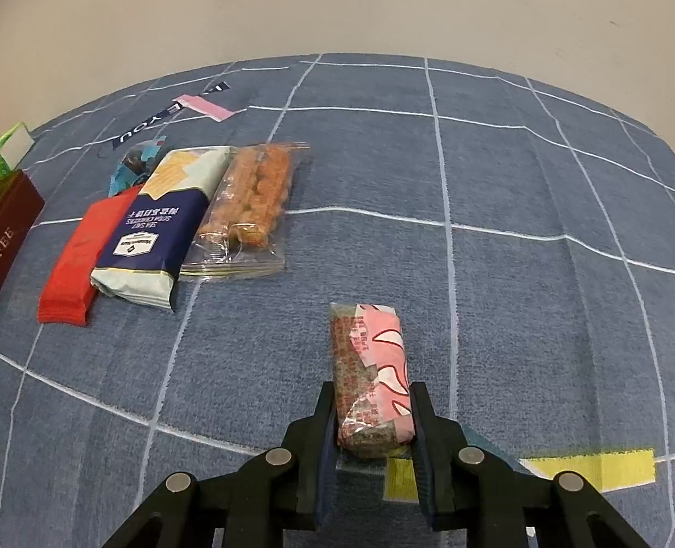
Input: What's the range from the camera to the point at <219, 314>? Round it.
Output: about 15 centimetres
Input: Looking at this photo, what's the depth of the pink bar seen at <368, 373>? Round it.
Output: about 10 centimetres
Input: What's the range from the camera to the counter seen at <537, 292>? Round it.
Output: about 15 centimetres
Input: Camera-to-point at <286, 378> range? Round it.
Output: about 13 centimetres
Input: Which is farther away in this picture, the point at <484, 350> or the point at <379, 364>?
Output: the point at <484, 350>
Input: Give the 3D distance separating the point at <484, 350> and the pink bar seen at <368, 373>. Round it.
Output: about 6 centimetres
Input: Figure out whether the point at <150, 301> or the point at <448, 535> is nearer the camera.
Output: the point at <448, 535>
